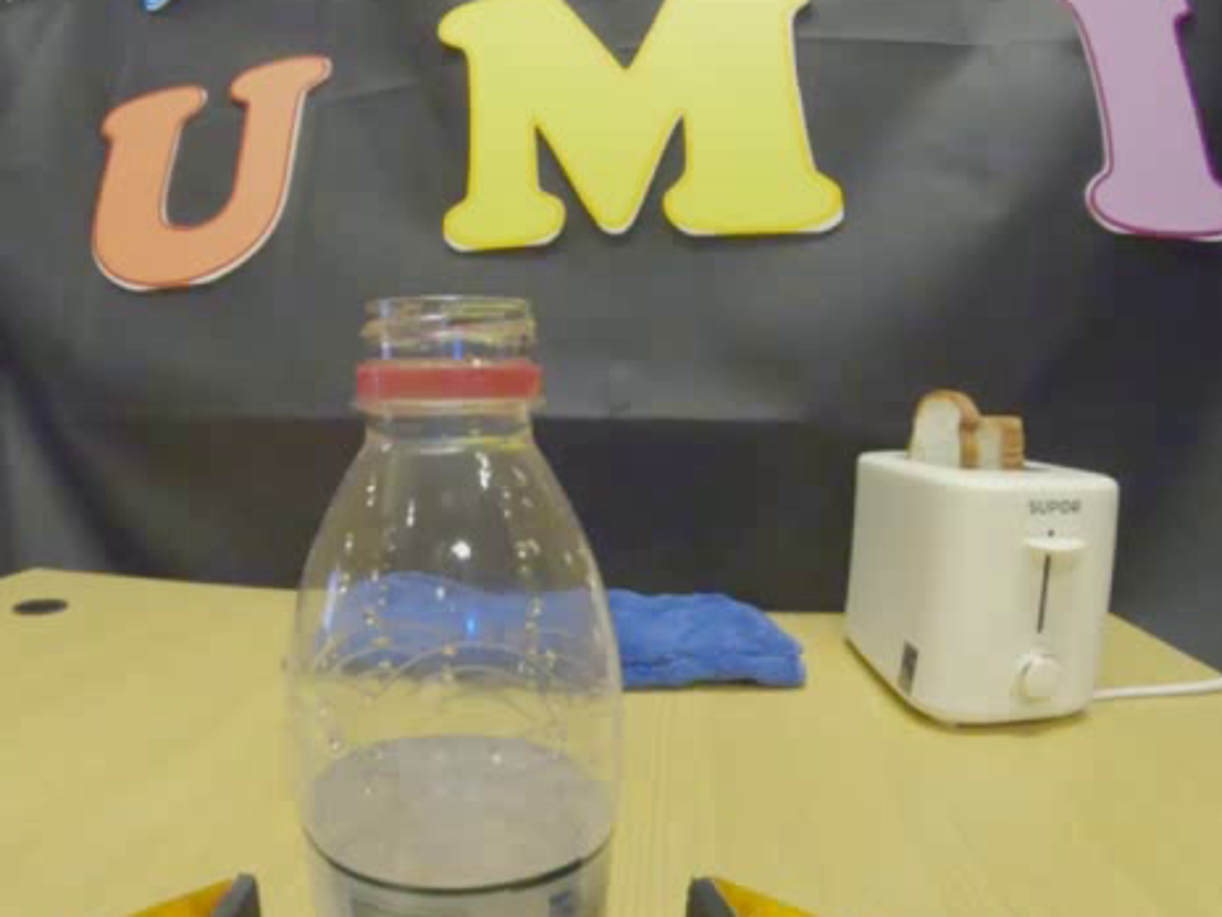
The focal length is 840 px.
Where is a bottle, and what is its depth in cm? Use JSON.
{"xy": [453, 668], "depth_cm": 13.1}
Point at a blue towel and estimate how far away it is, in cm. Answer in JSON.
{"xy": [700, 642], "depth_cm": 58.9}
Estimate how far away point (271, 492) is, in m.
0.890
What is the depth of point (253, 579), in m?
0.917
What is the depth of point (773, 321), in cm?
65.7
